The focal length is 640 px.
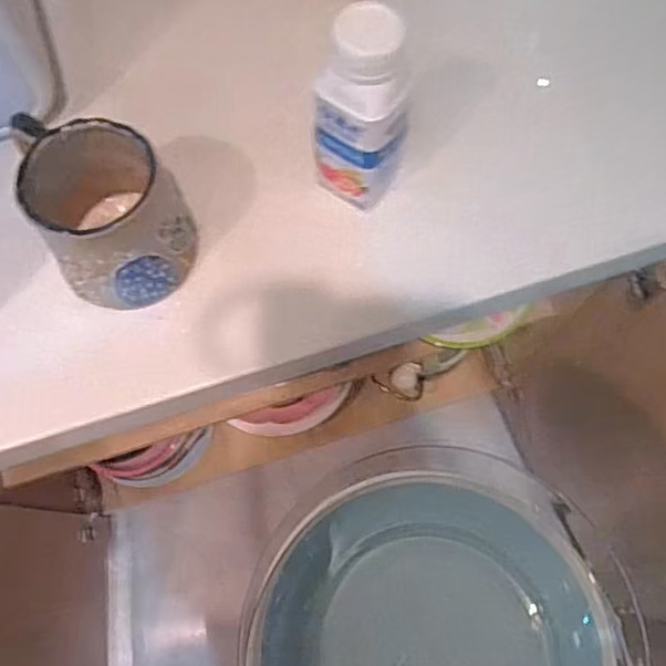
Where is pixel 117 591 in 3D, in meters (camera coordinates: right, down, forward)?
(-0.380, 0.457, 1.124)

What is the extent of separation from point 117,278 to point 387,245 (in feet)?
0.60

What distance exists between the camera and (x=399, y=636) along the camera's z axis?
373 mm

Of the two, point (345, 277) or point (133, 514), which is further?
point (133, 514)

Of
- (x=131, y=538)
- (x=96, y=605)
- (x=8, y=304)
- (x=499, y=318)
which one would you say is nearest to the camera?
(x=8, y=304)

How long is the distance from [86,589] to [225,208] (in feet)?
2.43

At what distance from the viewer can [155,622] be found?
1.16m

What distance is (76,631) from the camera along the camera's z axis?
90.0 cm

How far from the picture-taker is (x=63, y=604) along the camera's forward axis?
34.17 inches

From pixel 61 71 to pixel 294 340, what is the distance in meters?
0.28

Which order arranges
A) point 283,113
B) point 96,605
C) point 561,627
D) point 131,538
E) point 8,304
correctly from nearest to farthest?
point 561,627, point 8,304, point 283,113, point 96,605, point 131,538

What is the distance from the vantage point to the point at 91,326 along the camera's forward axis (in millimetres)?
438

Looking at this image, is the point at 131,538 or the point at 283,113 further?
the point at 131,538

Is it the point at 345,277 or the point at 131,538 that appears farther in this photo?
the point at 131,538

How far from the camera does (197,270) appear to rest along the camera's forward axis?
0.45 m

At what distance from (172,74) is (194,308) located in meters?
0.19

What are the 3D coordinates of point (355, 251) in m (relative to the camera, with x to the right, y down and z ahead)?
(0.016, -0.057, 0.452)

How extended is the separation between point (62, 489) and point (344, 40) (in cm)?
80.8

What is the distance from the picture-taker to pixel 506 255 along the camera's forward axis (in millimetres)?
459

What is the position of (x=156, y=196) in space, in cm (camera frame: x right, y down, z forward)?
(-10.3, -8.0, 37.8)

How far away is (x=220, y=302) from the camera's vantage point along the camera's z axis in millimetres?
443

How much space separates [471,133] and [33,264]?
333mm

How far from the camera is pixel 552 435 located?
0.98 m
